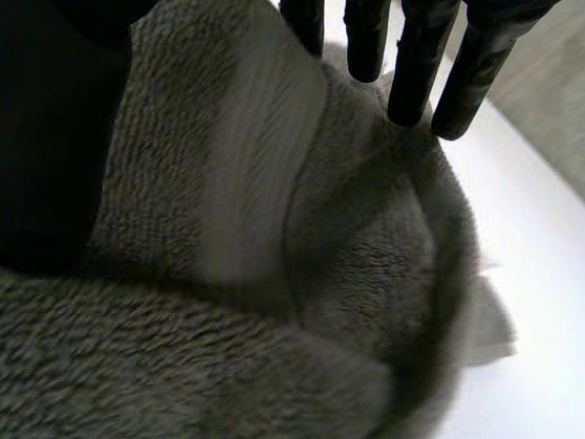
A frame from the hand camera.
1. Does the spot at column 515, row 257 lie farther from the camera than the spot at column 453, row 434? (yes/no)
Yes
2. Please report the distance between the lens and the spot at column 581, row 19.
0.514 m
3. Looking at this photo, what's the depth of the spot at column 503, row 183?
0.461 m
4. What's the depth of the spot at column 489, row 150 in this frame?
0.493 m
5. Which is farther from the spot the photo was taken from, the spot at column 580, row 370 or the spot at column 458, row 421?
The spot at column 580, row 370
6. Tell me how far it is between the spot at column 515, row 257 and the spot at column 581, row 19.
0.336 m
